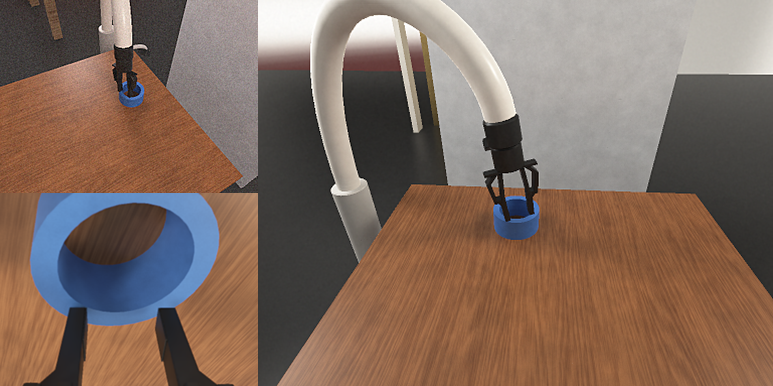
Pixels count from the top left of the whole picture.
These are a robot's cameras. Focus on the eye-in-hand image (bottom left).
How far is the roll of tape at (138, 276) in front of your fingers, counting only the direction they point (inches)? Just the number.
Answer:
1.5
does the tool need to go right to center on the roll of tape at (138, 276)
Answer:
yes
